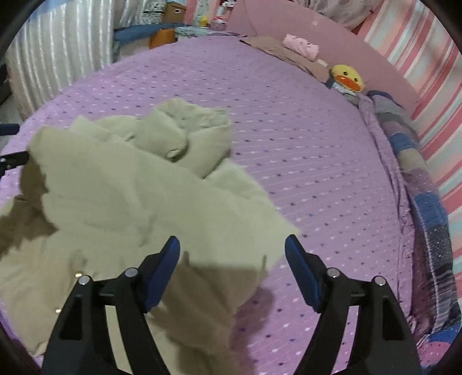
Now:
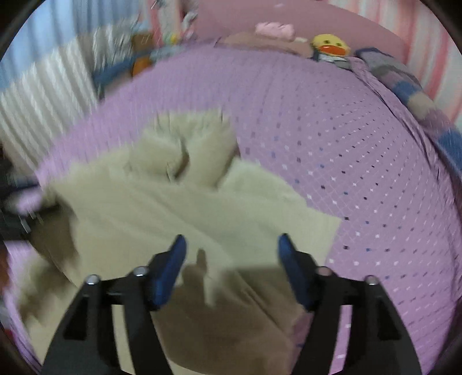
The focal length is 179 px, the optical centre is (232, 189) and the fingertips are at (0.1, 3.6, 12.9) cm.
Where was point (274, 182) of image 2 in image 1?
[253, 187]
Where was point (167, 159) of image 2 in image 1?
[170, 143]
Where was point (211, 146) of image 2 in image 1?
[209, 142]
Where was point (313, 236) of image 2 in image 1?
[272, 241]
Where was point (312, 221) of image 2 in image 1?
[275, 227]
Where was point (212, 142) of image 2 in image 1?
[211, 138]
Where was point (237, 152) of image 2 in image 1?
[229, 153]
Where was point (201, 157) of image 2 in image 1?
[199, 150]
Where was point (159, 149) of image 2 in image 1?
[166, 132]
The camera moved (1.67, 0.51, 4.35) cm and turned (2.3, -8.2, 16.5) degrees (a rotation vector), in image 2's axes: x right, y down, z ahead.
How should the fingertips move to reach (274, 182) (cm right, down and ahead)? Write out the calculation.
Same point in image 1: (253, 187)
Lens distortion: small
With the camera's turn undone = (253, 187) rotated by (-2.3, 8.2, -16.5) degrees = (279, 184)
Disparity in x = 279 - 274 = 5 px, too small to triangulate
Estimated depth ≈ 24.6 cm
Right of the camera = (x - centre x) * depth / focal length = (274 - 232) * 24.6 / 179 = 5.8 cm
Down from the camera = (y - centre y) * depth / focal length = (182 - 189) * 24.6 / 179 = -1.0 cm
From the fingertips = (right, down, depth) - fingertips = (5.8, -1.0, 24.6) - (0.1, 3.6, 12.9) = (5.7, -4.6, 11.7) cm
Would the fingertips close on that exact spot? no
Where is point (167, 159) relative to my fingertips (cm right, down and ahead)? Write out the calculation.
Same point in image 1: (170, 143)
Lens distortion: too large to triangulate
Estimated depth ≈ 24.4 cm
Right of the camera ≈ -9.4 cm
Down from the camera ≈ -4.3 cm
From the fingertips = (right, down, depth) - fingertips = (-9.4, -4.3, 24.4) - (0.1, 3.6, 12.9) = (-9.5, -7.9, 11.5) cm
Would the fingertips close on that exact spot? no
